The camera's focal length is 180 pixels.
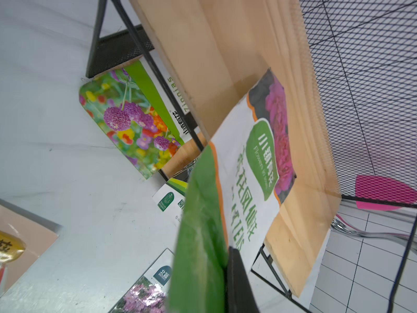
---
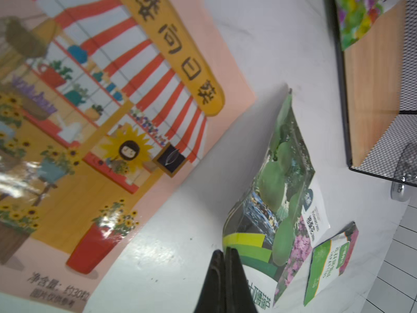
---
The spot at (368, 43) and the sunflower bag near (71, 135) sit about 0.306 m from each other.
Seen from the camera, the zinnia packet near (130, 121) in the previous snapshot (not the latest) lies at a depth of 0.213 m.
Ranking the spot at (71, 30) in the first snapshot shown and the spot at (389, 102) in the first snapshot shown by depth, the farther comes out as the spot at (389, 102) in the first snapshot shown.
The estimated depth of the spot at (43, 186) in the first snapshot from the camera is 0.191 m.
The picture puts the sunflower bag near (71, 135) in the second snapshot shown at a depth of 0.090 m.
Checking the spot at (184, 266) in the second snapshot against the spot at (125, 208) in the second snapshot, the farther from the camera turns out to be the spot at (184, 266) in the second snapshot.
